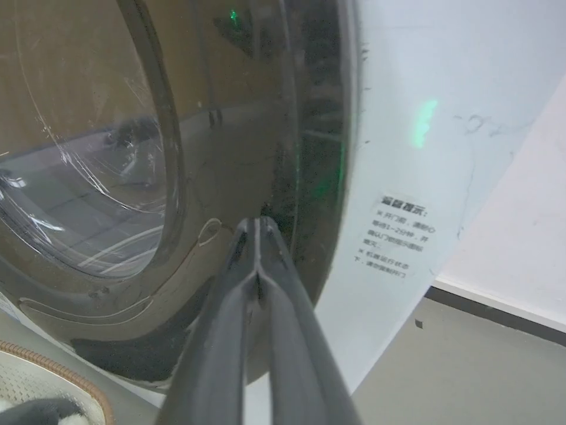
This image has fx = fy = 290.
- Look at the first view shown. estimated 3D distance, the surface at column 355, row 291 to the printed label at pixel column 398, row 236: 0.053 m
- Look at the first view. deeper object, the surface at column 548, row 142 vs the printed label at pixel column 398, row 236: the surface at column 548, row 142
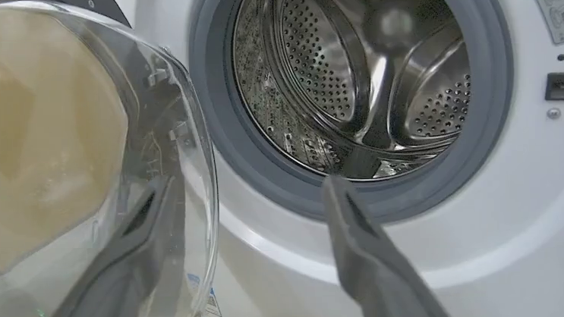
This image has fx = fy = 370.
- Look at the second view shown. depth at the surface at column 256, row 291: 0.596 m
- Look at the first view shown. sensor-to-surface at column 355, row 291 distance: 0.204 m
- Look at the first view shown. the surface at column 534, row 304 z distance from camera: 0.774 m
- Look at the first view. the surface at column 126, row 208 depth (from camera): 0.287 m
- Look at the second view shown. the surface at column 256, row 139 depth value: 0.534 m
